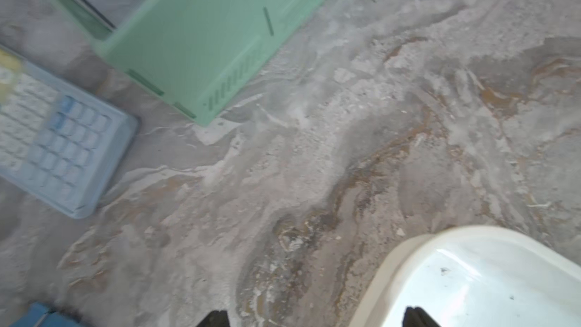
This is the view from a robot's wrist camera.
Relative to my fingers, the calculator is on my left.
The approach-axis offset between the TCP and the calculator is 10 cm.
The tool-frame vertical offset from the gripper line to the calculator comes out to 4 cm up.
